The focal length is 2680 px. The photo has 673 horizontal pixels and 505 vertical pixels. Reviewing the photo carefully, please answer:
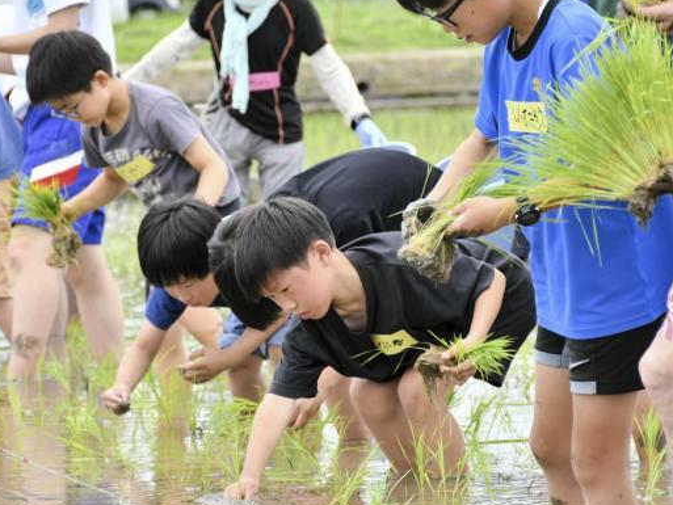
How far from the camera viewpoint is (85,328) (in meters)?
9.95

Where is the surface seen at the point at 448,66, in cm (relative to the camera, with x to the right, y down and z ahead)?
(97, -162, 2320)

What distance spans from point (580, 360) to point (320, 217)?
3.76 ft

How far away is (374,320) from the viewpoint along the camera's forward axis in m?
6.59

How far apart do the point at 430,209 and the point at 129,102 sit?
331cm

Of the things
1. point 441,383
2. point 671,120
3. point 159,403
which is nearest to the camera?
point 671,120

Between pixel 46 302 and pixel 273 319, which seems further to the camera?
pixel 46 302

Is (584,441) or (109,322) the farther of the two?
(109,322)

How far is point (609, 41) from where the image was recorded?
5337 mm

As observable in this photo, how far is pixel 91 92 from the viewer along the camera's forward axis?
8.62 meters

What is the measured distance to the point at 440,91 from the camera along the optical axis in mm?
23191

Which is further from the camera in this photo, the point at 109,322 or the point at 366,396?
the point at 109,322

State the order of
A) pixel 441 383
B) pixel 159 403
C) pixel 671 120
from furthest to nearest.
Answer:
1. pixel 159 403
2. pixel 441 383
3. pixel 671 120

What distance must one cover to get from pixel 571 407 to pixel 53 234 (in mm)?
3721

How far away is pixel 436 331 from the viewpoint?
6.78 metres

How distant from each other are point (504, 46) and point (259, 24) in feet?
17.2

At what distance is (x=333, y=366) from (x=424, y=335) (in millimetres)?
243

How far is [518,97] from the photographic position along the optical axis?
5.57 meters

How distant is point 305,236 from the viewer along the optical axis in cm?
626

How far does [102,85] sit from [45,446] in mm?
1241

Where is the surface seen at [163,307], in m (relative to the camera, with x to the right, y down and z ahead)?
(-0.51, 0.16, 7.92)

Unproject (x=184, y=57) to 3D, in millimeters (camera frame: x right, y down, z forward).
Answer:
(-648, -832, 11370)

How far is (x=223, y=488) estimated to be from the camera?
725 centimetres
